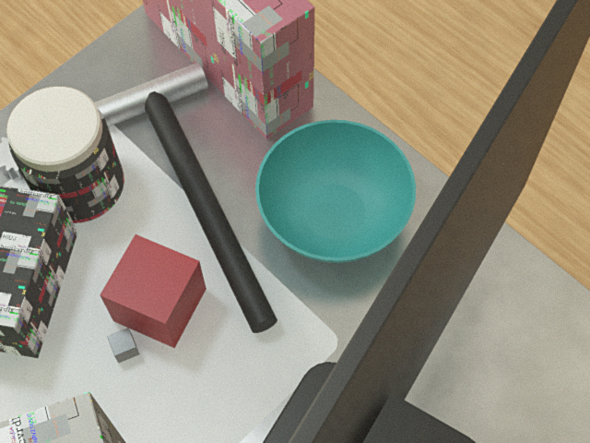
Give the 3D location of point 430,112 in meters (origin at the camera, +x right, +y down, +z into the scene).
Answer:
(0.240, -0.193, 1.654)

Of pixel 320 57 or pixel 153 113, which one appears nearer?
pixel 153 113

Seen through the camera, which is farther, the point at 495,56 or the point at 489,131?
the point at 495,56

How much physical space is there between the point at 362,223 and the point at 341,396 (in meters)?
0.548

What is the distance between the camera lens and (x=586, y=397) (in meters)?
0.802

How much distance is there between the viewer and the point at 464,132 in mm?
1634

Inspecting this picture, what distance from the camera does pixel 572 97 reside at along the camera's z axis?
1665 mm

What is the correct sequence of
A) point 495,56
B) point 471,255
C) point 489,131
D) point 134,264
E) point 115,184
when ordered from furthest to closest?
point 495,56, point 115,184, point 134,264, point 471,255, point 489,131

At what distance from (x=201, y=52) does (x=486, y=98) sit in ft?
2.835

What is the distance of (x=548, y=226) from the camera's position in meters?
1.551

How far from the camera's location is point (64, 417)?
50.4 centimetres

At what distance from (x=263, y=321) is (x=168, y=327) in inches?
3.27

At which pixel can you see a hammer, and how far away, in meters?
(194,181), 0.871 meters

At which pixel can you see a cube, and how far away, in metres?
(154, 291), 0.782 metres

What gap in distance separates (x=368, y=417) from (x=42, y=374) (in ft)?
1.398

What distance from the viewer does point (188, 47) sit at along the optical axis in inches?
37.14

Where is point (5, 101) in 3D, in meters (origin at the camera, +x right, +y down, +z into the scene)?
(-0.518, -0.215, 1.673)

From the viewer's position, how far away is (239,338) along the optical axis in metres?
0.828

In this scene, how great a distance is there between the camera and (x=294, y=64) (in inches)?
33.36
